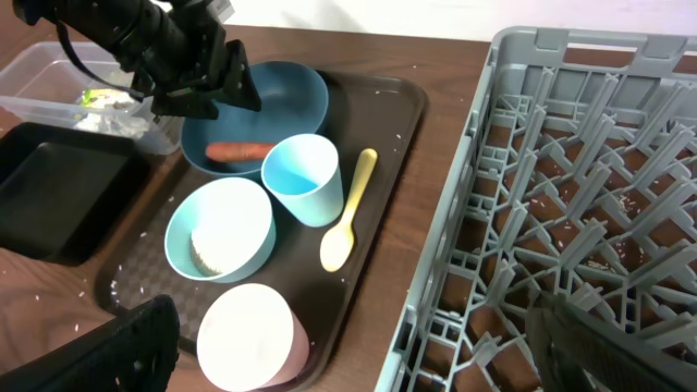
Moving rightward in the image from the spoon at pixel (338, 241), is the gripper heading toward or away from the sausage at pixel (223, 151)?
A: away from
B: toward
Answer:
A
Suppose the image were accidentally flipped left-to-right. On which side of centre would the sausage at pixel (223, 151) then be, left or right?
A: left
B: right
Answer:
B
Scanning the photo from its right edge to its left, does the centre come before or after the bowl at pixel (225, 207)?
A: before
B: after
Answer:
A
